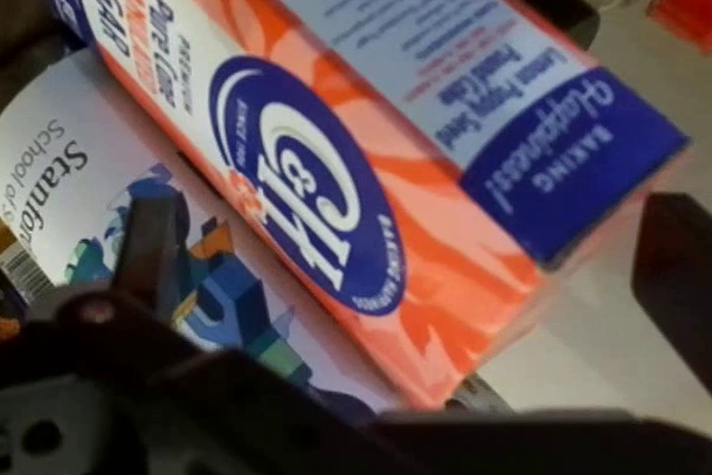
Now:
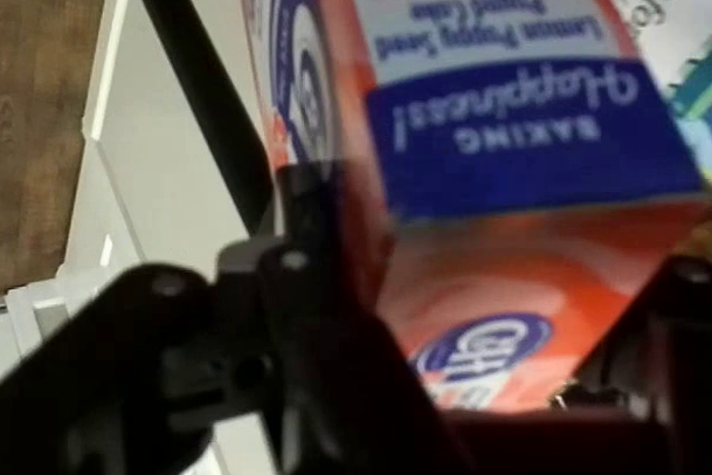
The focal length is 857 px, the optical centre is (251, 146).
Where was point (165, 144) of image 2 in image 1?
out of view
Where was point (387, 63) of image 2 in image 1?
moved
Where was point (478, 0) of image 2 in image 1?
moved
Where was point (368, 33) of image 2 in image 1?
moved
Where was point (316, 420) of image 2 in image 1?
on the gripper
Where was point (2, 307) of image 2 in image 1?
out of view
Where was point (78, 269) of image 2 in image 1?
out of view
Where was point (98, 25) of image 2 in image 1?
out of view
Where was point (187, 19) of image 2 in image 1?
out of view
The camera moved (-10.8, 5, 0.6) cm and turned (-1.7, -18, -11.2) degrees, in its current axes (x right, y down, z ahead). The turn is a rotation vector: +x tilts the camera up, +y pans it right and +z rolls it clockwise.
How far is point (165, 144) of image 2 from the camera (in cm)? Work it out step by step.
Same point in image 1: out of view, so can't triangulate
Depth by eye ≈ 165.3 cm
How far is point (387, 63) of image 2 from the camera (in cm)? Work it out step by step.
Same point in image 1: it moved, so can't triangulate
Depth by eye ≈ 11.1 cm
